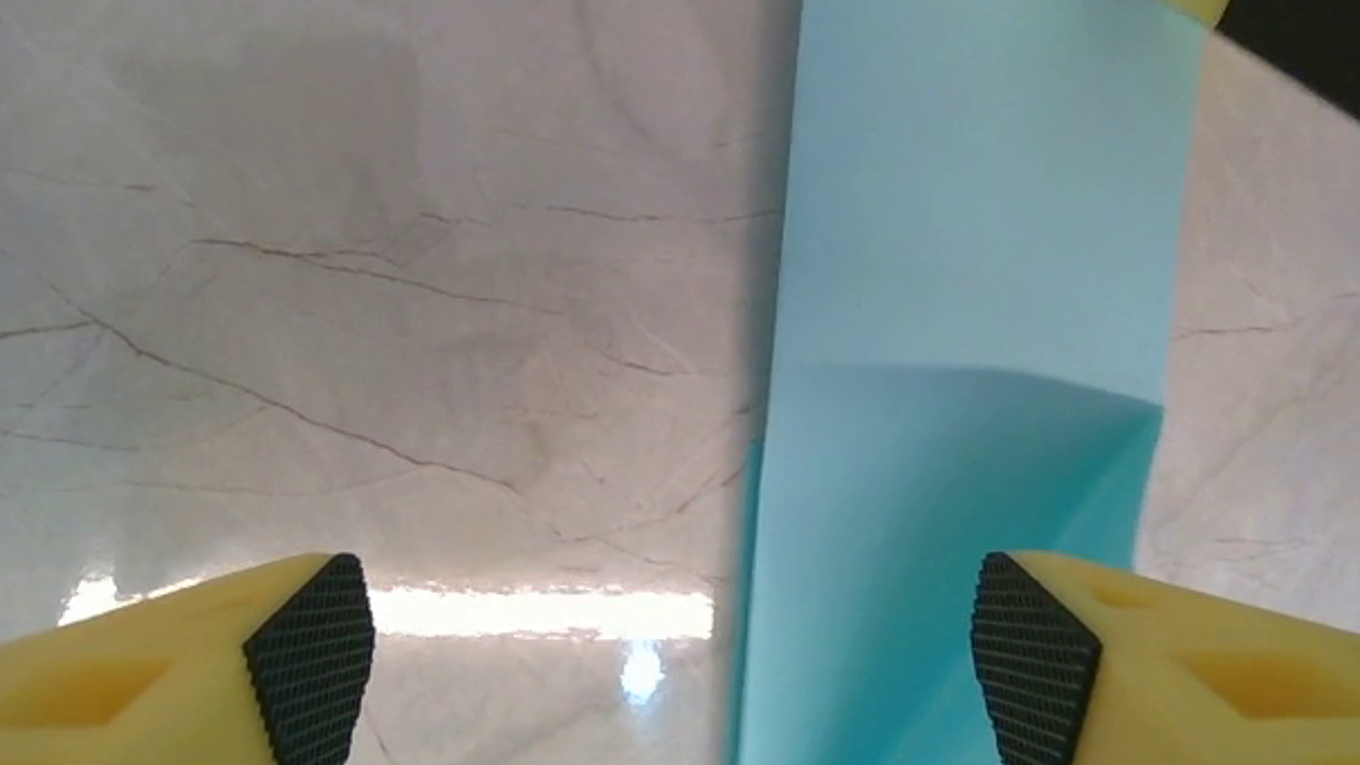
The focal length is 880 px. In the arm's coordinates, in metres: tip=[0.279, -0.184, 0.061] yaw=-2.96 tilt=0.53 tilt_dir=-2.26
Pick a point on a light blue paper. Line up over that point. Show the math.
Light blue paper: pixel (997, 93)
Going straight down, the gripper lands at: (549, 467)
Error right in the image ≈ 0.081 m
Error up in the image ≈ 0.057 m
Image right, in the arm's axes = (cos(yaw), sin(yaw)) = (cos(-2.96), sin(-2.96)) = (-0.984, -0.181)
Image up, in the arm's axes = (-sin(yaw), cos(yaw)) = (0.181, -0.984)
Move = error right × image right + error up × image up = 0.081 × (-0.984, -0.181) + 0.057 × (0.181, -0.984) = (-0.069, -0.071) m
Goal = tip + move = (0.279, -0.184) + (-0.069, -0.071) = (0.210, -0.255) m
Length of the move = √((-0.069)² + (-0.071)²) = 0.099 m
Lined up before the move (within 0.02 m)? 0.099 ≥ 0.02, so no
